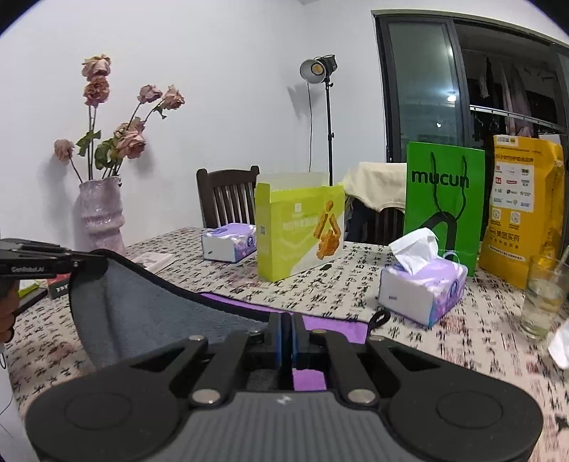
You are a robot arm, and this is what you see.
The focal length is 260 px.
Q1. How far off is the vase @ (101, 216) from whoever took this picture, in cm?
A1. Approx. 58.5 centimetres.

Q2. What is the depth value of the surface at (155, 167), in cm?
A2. Approx. 85.7 centimetres.

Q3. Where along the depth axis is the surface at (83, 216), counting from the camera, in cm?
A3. Approx. 56.8 centimetres.

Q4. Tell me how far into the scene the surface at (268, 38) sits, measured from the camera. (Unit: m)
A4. Approx. 1.273 metres.

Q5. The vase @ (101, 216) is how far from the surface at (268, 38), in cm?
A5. Approx. 152.2 centimetres.

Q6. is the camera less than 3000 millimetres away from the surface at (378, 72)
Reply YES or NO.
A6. YES.

